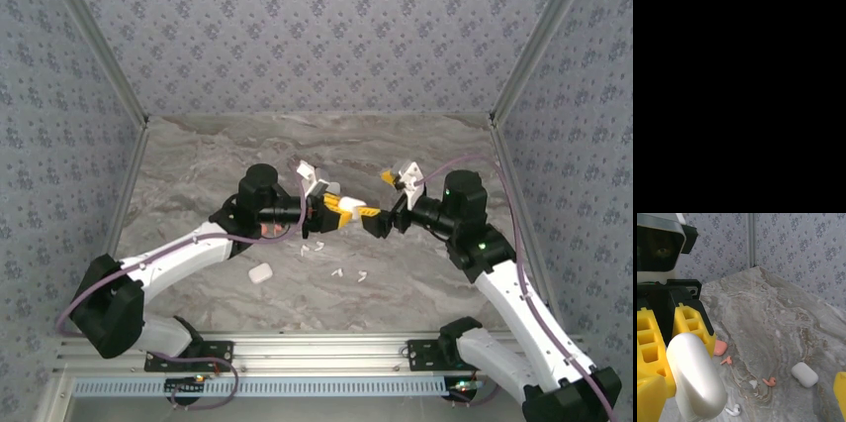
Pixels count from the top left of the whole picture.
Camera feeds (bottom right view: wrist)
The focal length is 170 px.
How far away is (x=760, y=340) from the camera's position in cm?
50.4

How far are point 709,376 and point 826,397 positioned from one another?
1.195 feet

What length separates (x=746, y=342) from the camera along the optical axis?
502mm

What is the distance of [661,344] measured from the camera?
0.391 ft

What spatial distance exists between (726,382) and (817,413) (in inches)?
8.12

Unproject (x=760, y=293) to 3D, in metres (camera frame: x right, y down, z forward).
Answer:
(0.078, -0.097, 0.695)

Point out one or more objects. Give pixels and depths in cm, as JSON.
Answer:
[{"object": "salmon-orange case", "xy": [719, 347], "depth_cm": 46.9}]

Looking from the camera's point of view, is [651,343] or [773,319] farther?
[773,319]

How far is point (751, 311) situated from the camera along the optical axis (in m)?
0.608

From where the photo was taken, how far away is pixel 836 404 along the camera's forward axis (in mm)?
351

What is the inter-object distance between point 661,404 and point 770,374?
0.359m

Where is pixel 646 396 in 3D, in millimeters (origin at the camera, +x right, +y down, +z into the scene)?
(-43, 36, 79)

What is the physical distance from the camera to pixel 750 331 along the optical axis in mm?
534

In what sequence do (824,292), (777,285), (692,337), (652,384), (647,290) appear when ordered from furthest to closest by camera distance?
(777,285)
(824,292)
(647,290)
(692,337)
(652,384)

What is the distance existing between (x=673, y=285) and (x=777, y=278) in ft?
2.243

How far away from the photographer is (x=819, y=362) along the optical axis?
0.430 meters

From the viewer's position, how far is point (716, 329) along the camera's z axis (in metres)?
0.551

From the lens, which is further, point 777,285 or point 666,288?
point 777,285
